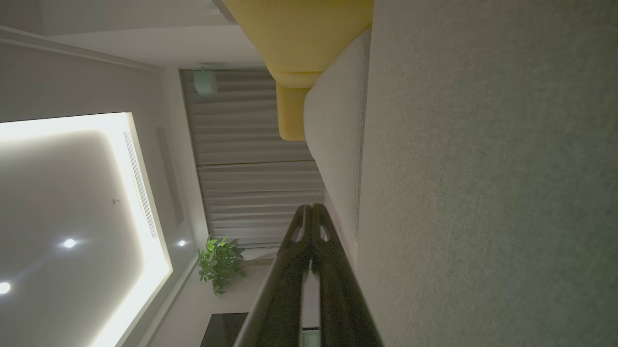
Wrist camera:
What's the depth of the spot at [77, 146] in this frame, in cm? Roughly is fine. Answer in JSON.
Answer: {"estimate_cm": 194}
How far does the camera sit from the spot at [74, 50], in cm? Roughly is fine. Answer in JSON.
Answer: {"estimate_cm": 183}
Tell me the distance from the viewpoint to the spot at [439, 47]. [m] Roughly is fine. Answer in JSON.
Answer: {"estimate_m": 0.18}
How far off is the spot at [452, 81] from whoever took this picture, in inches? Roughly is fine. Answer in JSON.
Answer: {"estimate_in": 6}
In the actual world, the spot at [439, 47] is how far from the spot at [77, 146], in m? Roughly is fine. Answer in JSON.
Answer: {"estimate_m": 2.73}
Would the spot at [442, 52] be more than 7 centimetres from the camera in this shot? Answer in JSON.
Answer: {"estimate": true}
